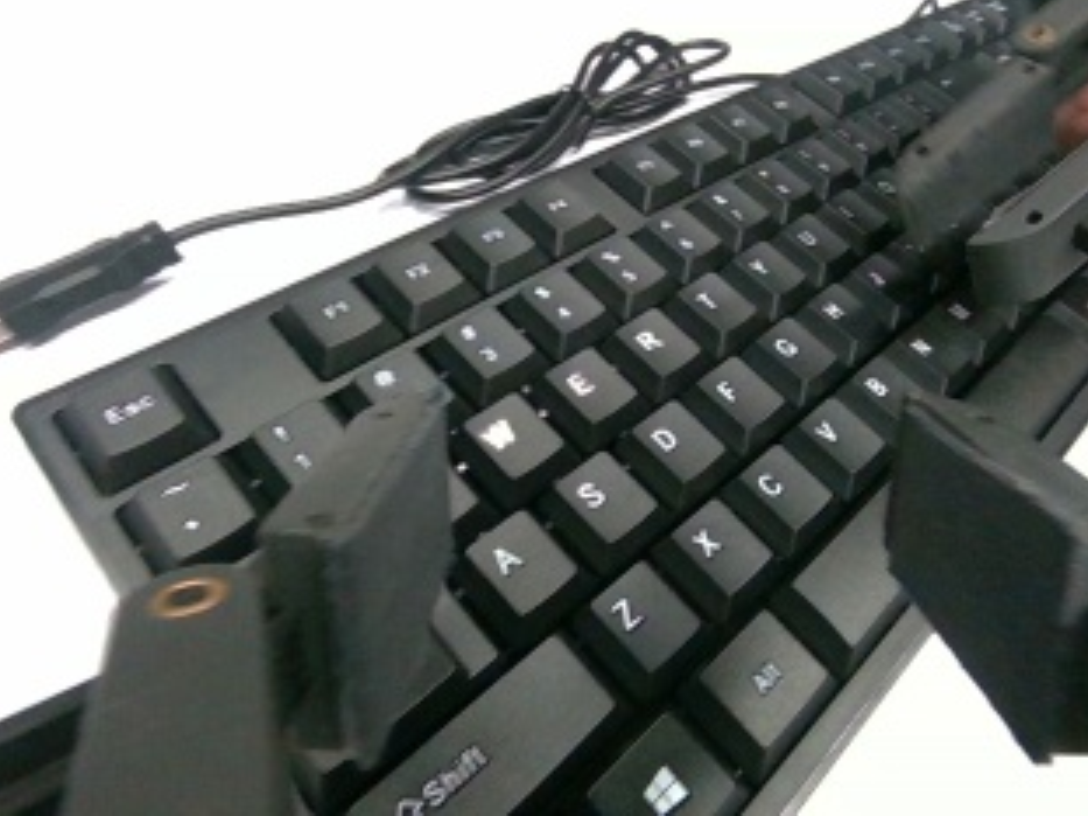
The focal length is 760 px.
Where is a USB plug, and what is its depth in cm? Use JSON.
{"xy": [40, 295], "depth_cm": 14.7}
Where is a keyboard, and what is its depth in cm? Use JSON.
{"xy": [680, 316], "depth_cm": 16.5}
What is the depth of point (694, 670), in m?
0.119
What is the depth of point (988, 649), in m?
0.078
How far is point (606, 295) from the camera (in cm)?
16.3
